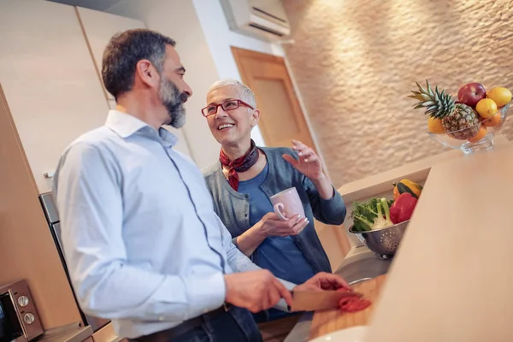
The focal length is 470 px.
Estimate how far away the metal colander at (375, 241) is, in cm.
135.2
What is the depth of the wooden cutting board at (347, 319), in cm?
91.3
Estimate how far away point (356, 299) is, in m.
0.94
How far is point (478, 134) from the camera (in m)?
1.58
